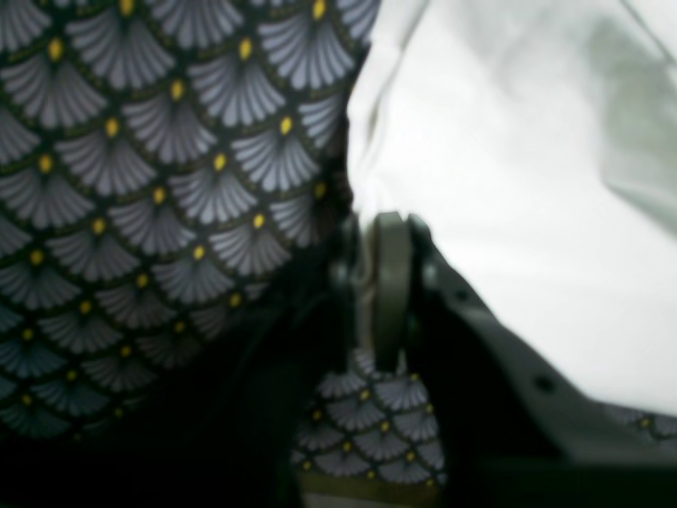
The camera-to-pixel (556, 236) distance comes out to 14.9 centimeters.
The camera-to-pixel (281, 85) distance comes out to 13.9 centimeters.
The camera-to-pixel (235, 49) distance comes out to 13.4 centimeters.
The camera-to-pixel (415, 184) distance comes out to 14.0 centimeters.
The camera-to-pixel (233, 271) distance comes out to 17.0 centimeters.
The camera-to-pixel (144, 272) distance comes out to 17.0 centimeters.
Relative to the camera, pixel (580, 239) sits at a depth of 15.0 centimeters.
